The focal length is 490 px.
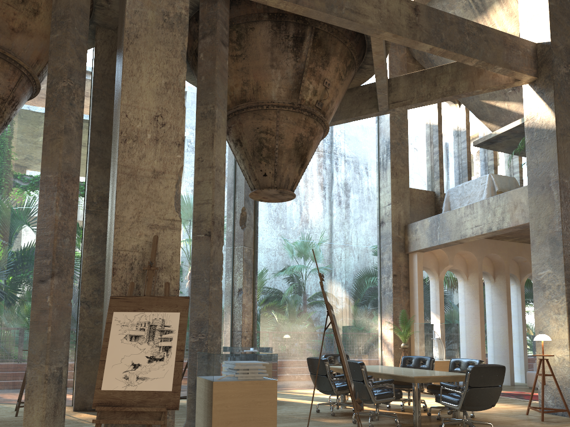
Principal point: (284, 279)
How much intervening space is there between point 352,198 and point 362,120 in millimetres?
25726

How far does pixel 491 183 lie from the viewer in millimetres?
10669

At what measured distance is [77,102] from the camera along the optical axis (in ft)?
19.8

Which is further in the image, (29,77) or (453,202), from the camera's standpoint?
(453,202)

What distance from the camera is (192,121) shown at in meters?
46.5

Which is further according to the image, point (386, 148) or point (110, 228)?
point (386, 148)

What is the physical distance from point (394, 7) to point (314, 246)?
42671 mm

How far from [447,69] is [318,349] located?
45084 millimetres

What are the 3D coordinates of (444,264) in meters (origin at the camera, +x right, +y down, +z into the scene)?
(4.08, -0.39, 12.53)

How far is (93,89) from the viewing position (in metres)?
8.04

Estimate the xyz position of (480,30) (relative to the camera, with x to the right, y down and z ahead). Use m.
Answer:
(3.20, -4.09, 8.01)

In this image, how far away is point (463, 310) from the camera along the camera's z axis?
160 feet

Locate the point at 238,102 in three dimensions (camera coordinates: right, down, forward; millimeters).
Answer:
(-754, -2876, 7939)

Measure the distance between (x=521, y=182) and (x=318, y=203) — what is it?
41.3 metres

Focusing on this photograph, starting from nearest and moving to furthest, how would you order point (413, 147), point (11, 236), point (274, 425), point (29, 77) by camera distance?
1. point (274, 425)
2. point (29, 77)
3. point (11, 236)
4. point (413, 147)

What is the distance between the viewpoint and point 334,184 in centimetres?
5506

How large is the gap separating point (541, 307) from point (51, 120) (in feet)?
25.6

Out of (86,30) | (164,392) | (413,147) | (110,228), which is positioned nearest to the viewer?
(164,392)

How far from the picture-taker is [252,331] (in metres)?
11.0

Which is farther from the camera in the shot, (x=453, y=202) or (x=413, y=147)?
(x=413, y=147)

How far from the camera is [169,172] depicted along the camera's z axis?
15.8 feet

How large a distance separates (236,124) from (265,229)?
144 feet

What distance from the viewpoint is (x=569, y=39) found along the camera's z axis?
8.47 metres
